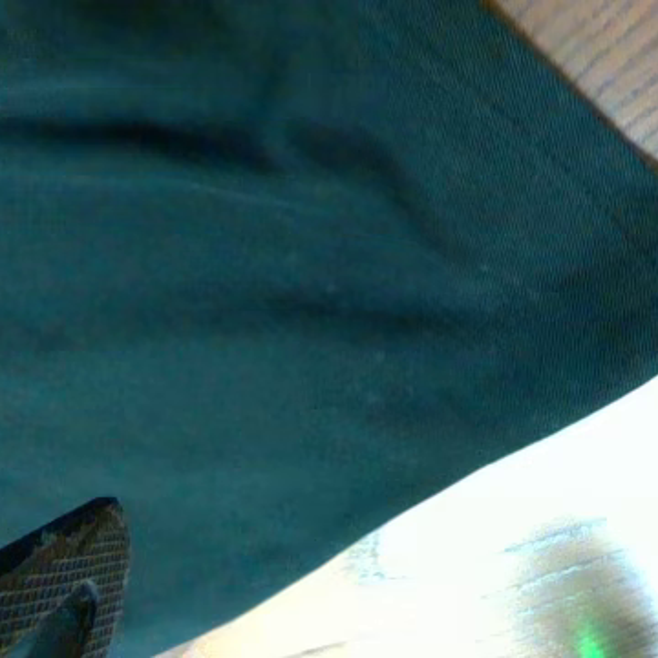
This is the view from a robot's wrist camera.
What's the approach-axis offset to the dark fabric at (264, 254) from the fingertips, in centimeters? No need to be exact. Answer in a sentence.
Projected onto the approach axis, the distance from the fingertips to the dark fabric at (264, 254) comes to 9 centimeters.
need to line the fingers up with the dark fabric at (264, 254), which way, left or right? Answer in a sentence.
Horizontally, the dark fabric at (264, 254) is offset from the gripper to the left.
